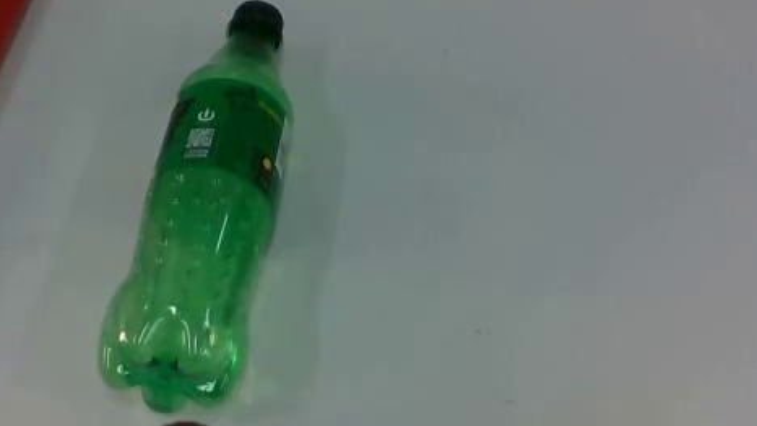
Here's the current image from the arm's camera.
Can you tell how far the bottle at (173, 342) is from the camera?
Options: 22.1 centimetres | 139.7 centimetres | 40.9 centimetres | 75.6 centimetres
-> 40.9 centimetres
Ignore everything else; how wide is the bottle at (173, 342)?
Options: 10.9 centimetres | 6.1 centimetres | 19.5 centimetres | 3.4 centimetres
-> 6.1 centimetres
